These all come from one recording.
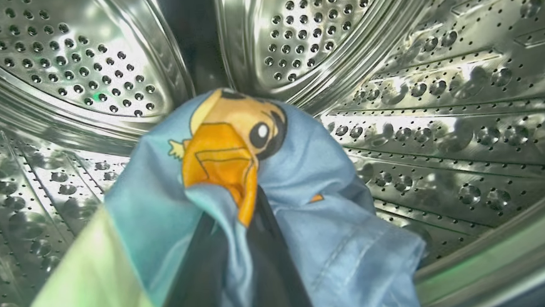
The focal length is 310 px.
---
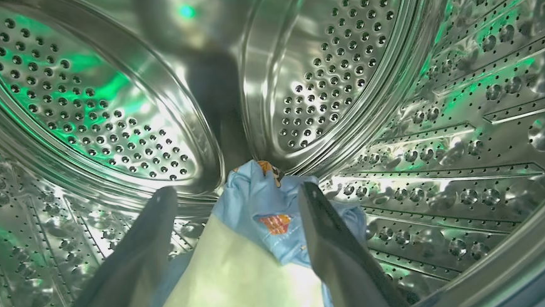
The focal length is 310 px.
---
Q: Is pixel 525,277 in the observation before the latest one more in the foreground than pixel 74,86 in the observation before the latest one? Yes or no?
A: yes
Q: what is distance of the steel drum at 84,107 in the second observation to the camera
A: ~349 millimeters
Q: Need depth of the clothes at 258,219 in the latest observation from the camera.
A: ~181 millimeters
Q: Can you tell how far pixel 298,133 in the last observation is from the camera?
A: ~419 millimeters
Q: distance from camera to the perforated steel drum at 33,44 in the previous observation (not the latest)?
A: ~278 millimeters
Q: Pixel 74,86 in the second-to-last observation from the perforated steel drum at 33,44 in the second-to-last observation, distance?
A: ~56 millimeters
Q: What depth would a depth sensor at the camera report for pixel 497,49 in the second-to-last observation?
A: ~233 millimeters
